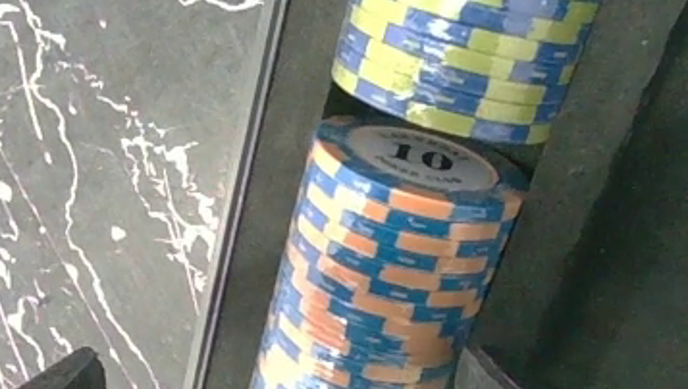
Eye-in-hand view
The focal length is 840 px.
Estimate how far from the lens point (392, 25) is. (Unit: centimetres) Format: JSON
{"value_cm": 12.8}
Of point (241, 199) and point (209, 129), which sits deeper in the scene? Format: JSON
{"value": "point (209, 129)"}
Tell me how far into the scene point (529, 22) sits, measured from the camera. (Unit: centimetres) Format: JSON
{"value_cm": 12.4}
Does point (361, 33) lie beyond 8cm of the camera? Format: JSON
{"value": true}
Please compute the straight-line distance between point (592, 51) and point (361, 33). (Unit: centimetres) Format: JSON
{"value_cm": 3.6}
